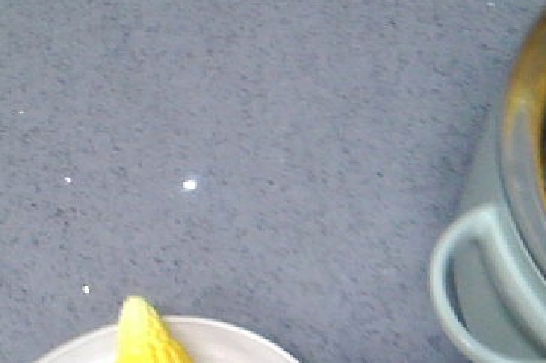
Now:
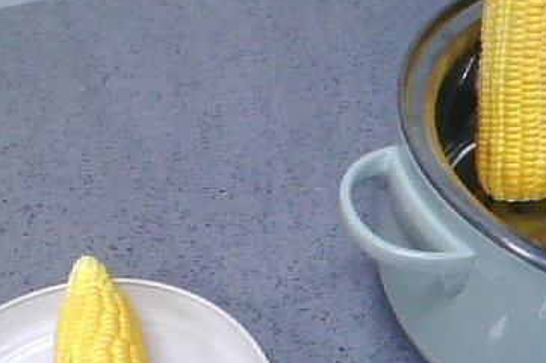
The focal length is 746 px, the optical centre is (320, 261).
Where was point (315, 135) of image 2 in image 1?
[371, 102]
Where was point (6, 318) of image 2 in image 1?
out of view
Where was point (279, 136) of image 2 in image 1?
[329, 105]
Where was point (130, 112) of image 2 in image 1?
[159, 80]
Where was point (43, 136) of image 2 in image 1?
[65, 117]
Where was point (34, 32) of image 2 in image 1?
out of view
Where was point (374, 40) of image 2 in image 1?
out of view
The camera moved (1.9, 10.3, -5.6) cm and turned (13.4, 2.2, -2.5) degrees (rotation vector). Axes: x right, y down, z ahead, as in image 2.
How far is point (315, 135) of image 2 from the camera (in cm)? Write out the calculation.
Match in image 1: (371, 102)
Lens distortion: small
With the camera's turn undone = (371, 102) rotated by (-13.4, -2.2, 2.5) degrees = (344, 281)
Shift in y = 281 − 135 = 146 px
Pixels from centre = 281 − 261 = 20 px
Depth = (focal length × move down − pixels from centre × move ahead) ÷ shift = (746 × 10.3 − 20 × (-5.6)) ÷ 146 = (7683.8 − (-112)) ÷ 146 = 7795.8 ÷ 146 = 53.4 cm
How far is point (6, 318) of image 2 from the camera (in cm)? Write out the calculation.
Match in image 1: out of view, so can't triangulate
Depth by eye ≈ 40.7 cm
